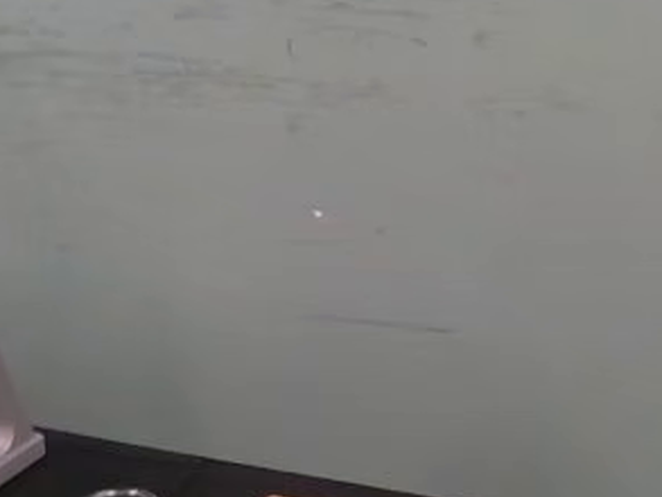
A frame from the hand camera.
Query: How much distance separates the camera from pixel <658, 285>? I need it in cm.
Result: 61.5cm
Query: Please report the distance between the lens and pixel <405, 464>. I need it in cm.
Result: 74.9cm
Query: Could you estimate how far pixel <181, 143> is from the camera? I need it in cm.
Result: 73.6cm
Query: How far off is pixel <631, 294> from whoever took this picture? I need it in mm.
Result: 626mm
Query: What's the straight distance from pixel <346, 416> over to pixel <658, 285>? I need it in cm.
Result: 28.6cm
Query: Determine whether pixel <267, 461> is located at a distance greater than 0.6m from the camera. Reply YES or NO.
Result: YES
